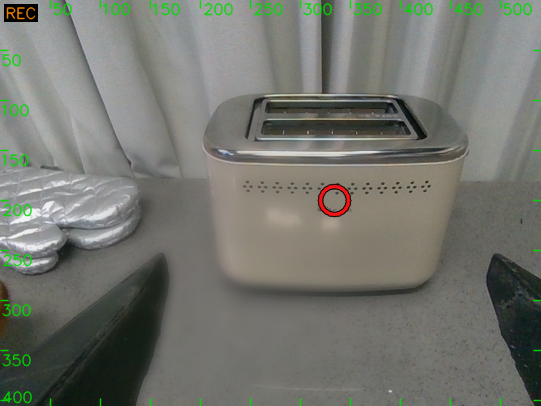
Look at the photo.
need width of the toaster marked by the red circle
~9.2in

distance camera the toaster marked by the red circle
~14.1in

